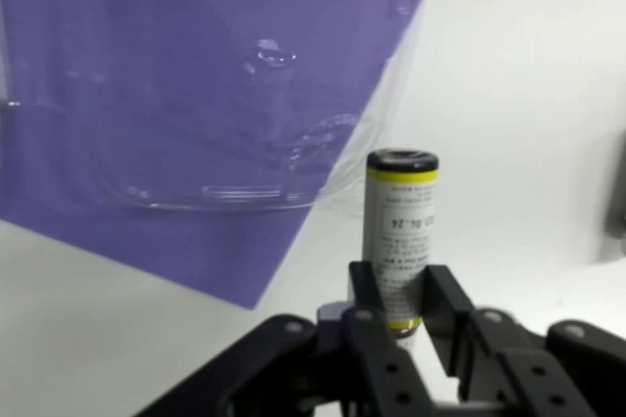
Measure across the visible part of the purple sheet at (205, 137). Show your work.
Actual span ≈ 16.5 cm
Endpoints: (6, 114), (339, 154)
Span in pixels = √((339 - 6)² + (154 - 114)²) = 335 px
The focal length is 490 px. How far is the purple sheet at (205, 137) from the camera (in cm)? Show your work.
Distance = focal length · actual span / span in pixels = 490 · 16.5 / 335 = 24.1 cm
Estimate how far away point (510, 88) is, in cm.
24.4
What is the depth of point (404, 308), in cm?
16.6
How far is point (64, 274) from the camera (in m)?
0.287
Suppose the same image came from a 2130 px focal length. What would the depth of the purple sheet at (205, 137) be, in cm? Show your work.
Distance = focal length · actual span / span in pixels = 2130 · 16.5 / 335 = 104.9 cm
